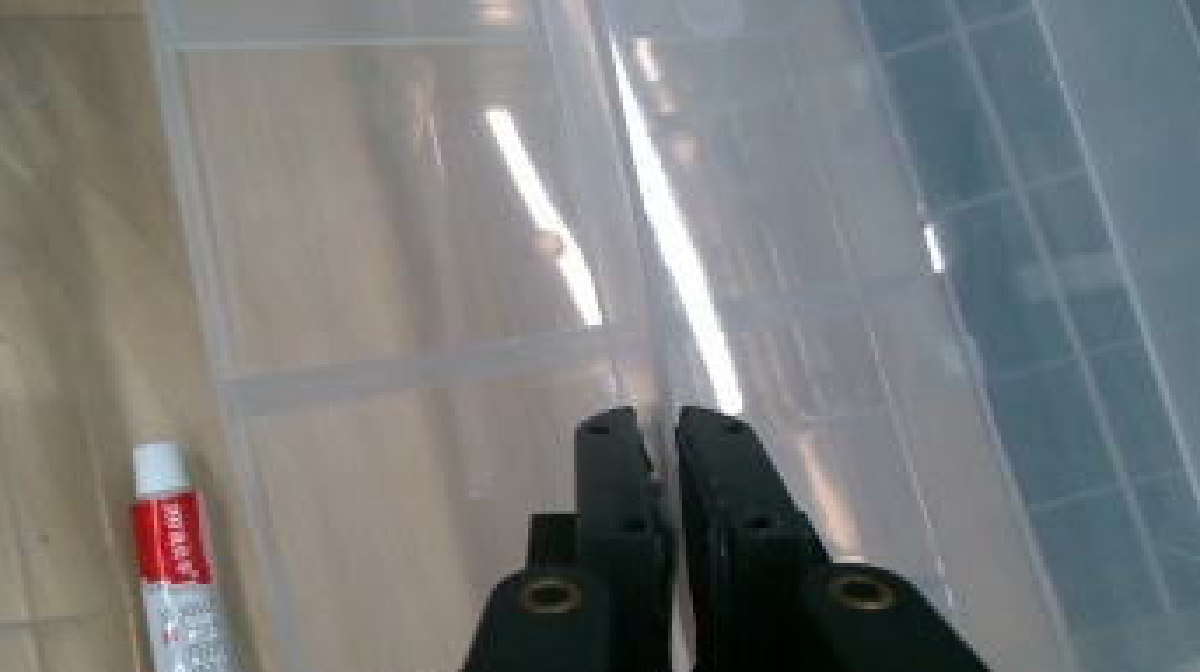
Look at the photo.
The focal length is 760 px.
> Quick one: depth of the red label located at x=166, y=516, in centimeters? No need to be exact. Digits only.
23
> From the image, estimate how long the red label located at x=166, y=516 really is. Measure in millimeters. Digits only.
26
